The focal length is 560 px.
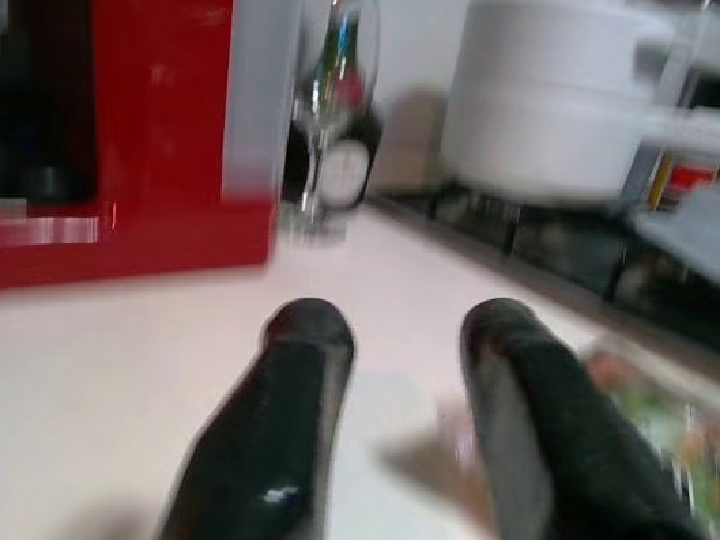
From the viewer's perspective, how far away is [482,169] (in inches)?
19.70

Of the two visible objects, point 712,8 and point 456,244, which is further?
point 712,8

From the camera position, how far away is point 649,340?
0.341 meters

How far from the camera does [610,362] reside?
0.237 m

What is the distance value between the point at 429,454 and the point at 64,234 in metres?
0.213

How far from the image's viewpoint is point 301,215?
0.456 m

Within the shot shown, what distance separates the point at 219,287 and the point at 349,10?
0.274 metres

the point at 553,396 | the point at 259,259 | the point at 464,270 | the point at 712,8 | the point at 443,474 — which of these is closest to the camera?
the point at 553,396

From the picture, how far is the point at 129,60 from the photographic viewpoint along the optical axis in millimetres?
271

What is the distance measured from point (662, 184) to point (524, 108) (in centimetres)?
31.6

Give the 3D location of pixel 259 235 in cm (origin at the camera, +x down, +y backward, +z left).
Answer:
(-2.2, -35.2, 6.5)

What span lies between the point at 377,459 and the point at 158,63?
0.716 ft

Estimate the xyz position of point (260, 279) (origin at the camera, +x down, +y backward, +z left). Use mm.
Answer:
(6, -363, 66)

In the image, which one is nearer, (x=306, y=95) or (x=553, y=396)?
(x=553, y=396)

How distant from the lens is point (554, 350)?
0.261ft

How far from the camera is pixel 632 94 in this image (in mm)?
464

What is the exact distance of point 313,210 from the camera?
46.1 centimetres

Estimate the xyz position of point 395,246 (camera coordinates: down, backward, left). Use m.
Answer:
(-0.019, -0.459, -0.029)

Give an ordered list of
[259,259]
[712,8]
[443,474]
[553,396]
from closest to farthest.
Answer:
[553,396] < [443,474] < [259,259] < [712,8]

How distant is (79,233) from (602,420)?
28.7 cm

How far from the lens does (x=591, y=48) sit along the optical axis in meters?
0.441

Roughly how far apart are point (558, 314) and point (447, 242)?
0.132 metres

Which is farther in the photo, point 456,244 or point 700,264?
point 456,244
